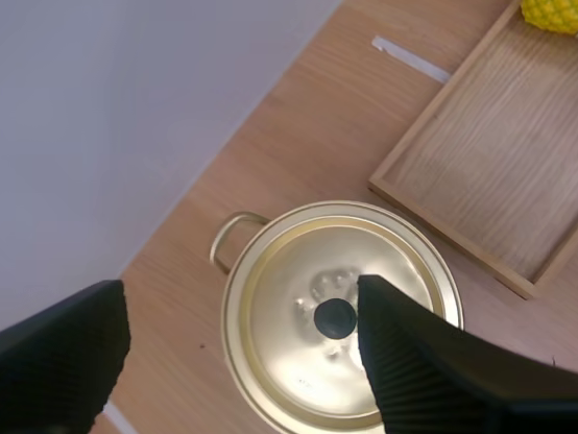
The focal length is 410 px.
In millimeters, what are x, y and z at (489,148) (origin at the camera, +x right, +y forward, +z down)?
(176, 351, -60)

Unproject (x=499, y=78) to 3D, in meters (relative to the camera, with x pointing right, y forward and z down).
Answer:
(0.191, 0.361, -0.126)

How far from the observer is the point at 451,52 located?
1.261 feet

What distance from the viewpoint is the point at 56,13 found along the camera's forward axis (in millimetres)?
210

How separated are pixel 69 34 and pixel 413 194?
28.2cm

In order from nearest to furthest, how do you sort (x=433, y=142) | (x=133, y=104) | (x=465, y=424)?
(x=465, y=424)
(x=133, y=104)
(x=433, y=142)

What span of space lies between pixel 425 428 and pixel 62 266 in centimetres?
33.9

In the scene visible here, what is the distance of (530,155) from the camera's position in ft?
1.121

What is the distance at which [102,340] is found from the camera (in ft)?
0.346

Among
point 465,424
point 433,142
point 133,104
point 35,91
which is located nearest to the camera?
point 465,424

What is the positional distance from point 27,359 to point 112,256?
1.086 feet

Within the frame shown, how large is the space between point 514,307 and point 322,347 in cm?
16.7

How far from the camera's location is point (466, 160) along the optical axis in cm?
35.3

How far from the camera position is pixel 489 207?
1.119 feet

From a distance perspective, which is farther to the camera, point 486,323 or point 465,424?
point 486,323

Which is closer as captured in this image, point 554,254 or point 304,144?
point 554,254

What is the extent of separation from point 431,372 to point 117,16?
25.6cm

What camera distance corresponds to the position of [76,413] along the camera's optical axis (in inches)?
3.69

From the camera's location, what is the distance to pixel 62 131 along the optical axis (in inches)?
10.16

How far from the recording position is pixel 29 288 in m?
0.325

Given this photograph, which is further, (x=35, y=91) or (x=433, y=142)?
(x=433, y=142)

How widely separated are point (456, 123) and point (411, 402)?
1.082 ft

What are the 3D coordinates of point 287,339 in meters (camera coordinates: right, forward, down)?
(-0.001, 0.293, 0.088)
